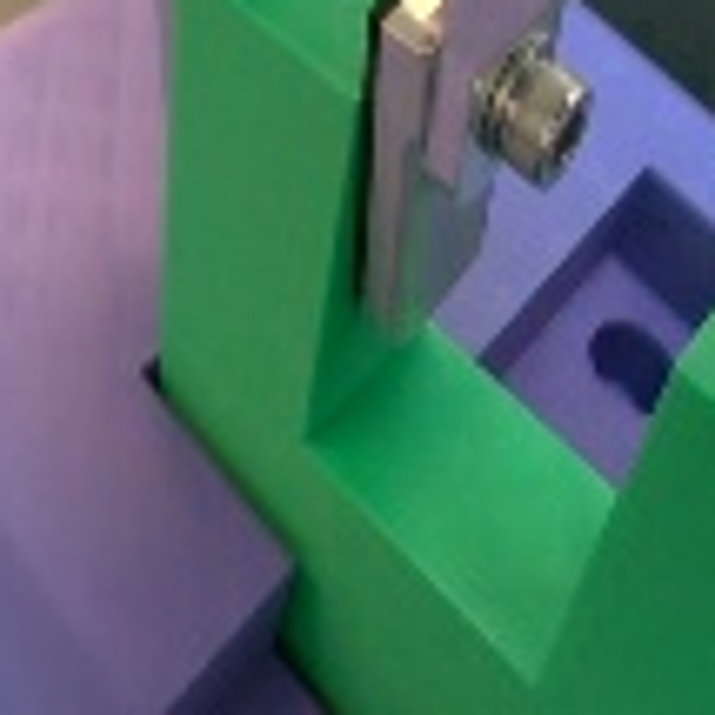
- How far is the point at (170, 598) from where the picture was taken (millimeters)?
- about 147 millimeters
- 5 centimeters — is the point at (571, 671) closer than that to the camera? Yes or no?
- no
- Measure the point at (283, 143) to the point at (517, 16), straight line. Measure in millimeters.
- about 32 millimeters
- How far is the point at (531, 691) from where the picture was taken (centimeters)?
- about 13 centimeters
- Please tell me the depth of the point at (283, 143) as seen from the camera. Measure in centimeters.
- about 13 centimeters
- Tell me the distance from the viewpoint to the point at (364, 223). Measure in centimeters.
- about 13 centimeters
